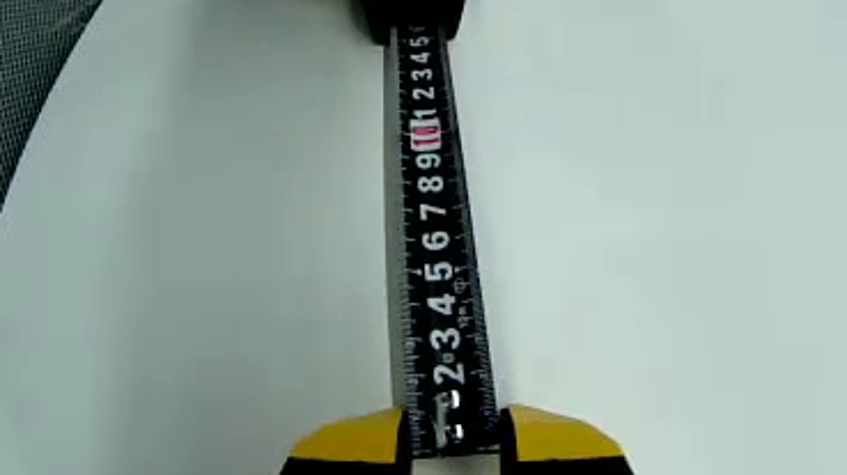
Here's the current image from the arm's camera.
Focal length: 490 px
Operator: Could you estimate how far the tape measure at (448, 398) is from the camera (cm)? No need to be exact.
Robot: approximately 12 centimeters
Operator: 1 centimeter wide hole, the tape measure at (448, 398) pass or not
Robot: no
